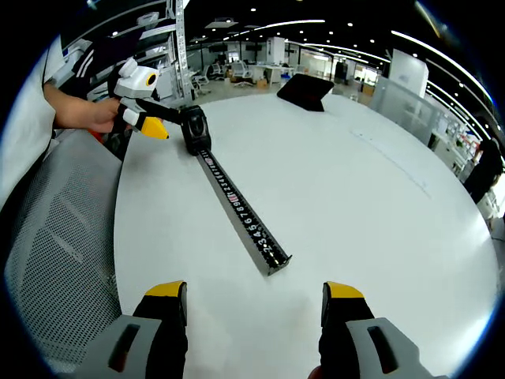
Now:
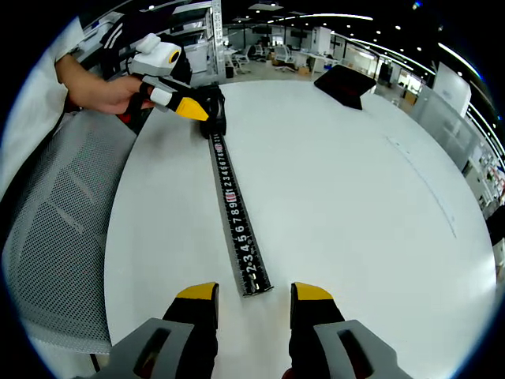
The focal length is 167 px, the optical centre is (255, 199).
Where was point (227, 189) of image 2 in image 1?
[228, 193]
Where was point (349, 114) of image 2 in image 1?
[314, 118]
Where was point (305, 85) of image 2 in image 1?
[268, 97]
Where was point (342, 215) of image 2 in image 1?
[327, 198]
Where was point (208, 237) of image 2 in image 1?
[220, 236]
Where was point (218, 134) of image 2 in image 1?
[204, 150]
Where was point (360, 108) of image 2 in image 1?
[322, 110]
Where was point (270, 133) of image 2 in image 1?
[249, 144]
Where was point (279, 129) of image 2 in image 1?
[256, 139]
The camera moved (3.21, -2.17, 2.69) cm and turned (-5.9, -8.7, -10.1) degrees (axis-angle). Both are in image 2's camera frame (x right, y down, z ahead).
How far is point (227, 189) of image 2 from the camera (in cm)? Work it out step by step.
Match in image 1: (228, 193)
Lens distortion: small
Without the rotation = (228, 193) rotated by (5.9, 8.7, 10.1) degrees = (256, 173)
Shift in x = 256 - 227 = 29 px
Pixels from centre = 256 - 255 = 1 px
Depth = (focal length * move right - pixels from centre * move ahead) / shift = (167 * 3.21 - 1 * 2.69) / 29 = (536.07 - 2.69) / 29 = 533.38 / 29 = 18.4 cm
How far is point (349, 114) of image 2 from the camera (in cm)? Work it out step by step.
Match in image 1: (314, 118)
Lens distortion: too large to triangulate
Depth ~ 33.7 cm
